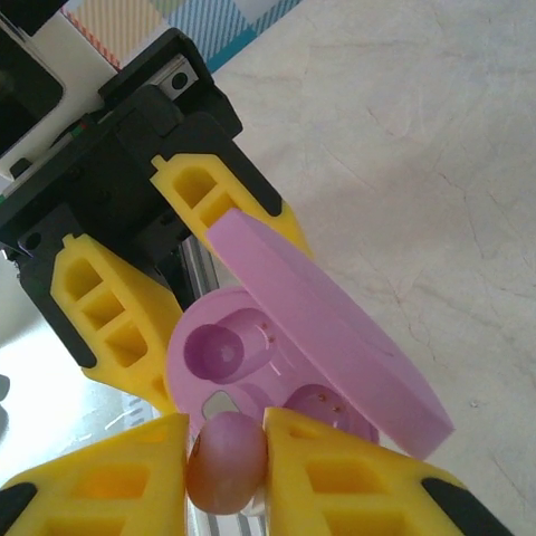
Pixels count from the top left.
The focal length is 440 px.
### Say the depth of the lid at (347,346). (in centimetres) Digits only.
6.8

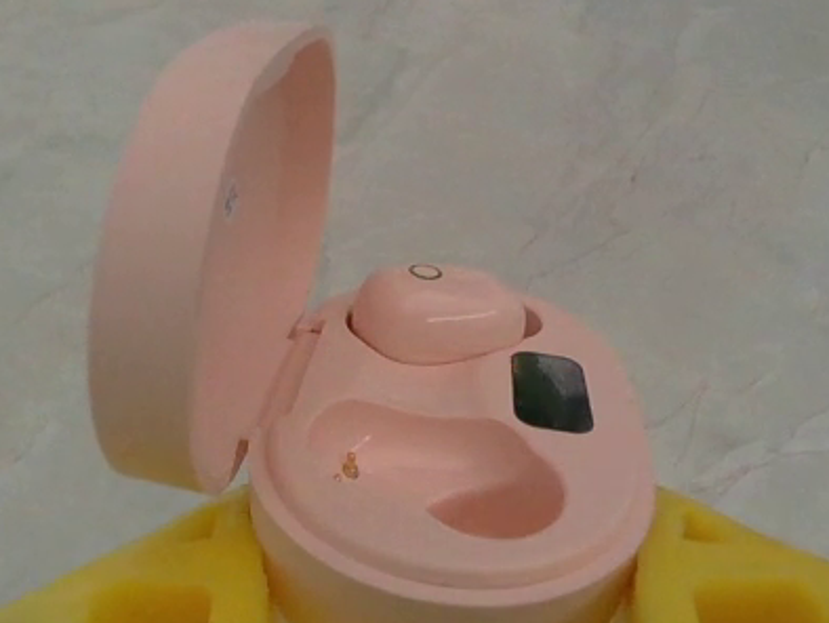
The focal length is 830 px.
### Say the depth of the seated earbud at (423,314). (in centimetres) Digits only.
9.4

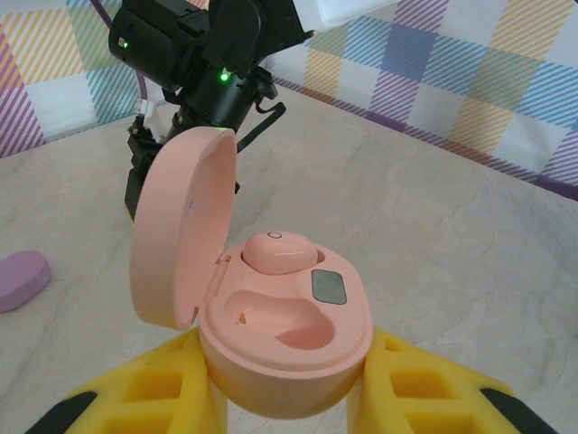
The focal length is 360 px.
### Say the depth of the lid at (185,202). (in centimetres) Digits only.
5.9

